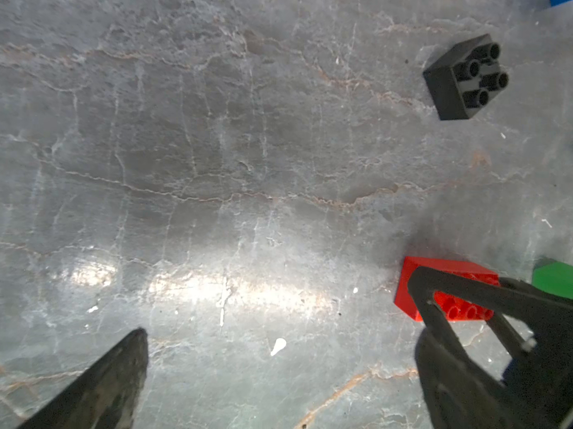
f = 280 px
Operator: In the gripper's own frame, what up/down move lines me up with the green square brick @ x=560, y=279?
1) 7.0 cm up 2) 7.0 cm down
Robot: 2
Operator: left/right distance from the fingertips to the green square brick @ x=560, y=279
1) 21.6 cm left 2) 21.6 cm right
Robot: 2
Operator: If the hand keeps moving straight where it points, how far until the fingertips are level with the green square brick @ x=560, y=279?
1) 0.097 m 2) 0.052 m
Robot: 1
